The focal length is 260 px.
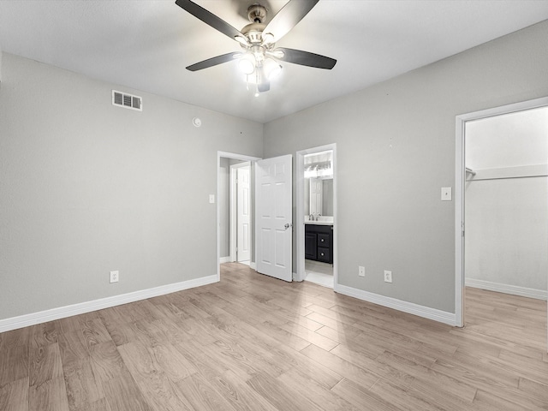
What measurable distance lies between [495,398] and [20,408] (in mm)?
2901

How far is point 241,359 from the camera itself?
6.80ft

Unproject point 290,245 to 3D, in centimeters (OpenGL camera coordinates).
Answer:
(27, -64, -420)

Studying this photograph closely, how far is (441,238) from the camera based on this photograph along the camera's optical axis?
2734 mm

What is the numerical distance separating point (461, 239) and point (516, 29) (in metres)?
1.89

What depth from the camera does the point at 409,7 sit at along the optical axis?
6.45 ft

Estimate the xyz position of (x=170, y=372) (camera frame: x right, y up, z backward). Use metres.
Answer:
(-0.76, -1.22, -1.92)

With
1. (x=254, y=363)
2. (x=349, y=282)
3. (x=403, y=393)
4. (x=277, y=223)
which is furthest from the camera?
(x=277, y=223)

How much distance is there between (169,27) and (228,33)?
0.73 m

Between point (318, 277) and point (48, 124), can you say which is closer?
point (48, 124)

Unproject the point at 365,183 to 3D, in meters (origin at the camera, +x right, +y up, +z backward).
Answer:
(1.17, 0.28, -3.38)

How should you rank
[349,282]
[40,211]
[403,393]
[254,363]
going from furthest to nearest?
[349,282]
[40,211]
[254,363]
[403,393]

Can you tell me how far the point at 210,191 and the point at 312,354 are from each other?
276 centimetres

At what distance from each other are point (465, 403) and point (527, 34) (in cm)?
290

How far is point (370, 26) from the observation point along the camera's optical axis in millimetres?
2172

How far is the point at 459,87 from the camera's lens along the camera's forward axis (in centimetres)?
261

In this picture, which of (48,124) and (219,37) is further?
(48,124)

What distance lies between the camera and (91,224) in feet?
10.0

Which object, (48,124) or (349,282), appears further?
(349,282)

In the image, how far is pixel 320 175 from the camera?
5.93m

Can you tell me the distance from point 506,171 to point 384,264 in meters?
2.18

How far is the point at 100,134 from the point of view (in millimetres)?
3115

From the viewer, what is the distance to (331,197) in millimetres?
5879
